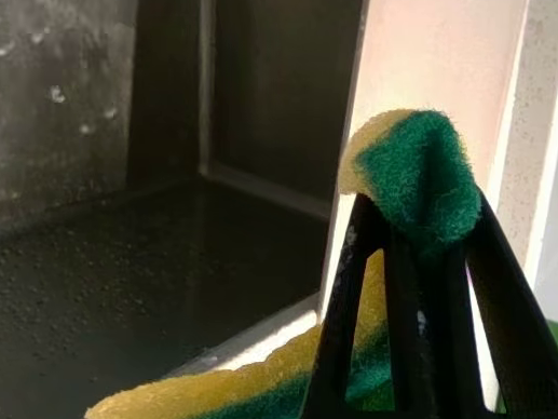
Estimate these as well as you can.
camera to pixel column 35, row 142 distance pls 512 millimeters or so.
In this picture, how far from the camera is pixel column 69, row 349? Its depth is about 382 millimeters.
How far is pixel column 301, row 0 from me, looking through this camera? I'd say 548 millimeters.
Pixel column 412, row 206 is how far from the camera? Somewhere near 115 millimeters.
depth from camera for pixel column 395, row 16 Close to 434 millimeters.
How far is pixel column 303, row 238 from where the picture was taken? Roughly 532 millimeters.
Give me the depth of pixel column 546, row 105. Around 611 millimeters.
